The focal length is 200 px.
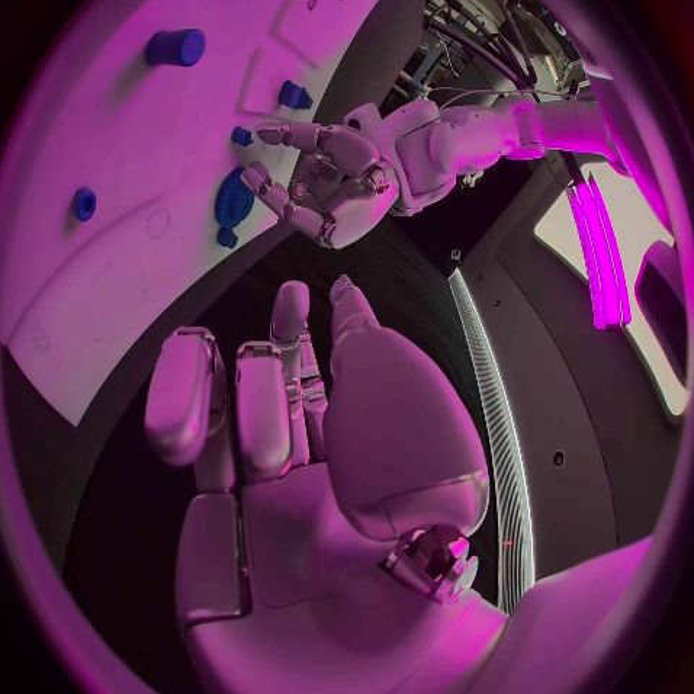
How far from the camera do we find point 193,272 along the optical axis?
0.175m

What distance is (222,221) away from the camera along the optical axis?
0.174 meters

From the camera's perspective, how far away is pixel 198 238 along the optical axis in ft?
0.525

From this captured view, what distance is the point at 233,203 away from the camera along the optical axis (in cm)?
17.4

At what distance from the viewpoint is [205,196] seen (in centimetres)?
14.1

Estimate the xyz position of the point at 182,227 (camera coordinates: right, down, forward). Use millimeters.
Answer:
(-155, -91, 131)

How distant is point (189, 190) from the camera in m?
0.119

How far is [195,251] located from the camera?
0.164m

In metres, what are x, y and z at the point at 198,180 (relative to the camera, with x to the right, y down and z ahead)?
(-0.134, -0.122, 0.121)

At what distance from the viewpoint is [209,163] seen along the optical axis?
0.122m

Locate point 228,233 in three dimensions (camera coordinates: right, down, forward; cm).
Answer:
(-14.3, -11.1, 19.5)

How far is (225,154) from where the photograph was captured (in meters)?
0.134
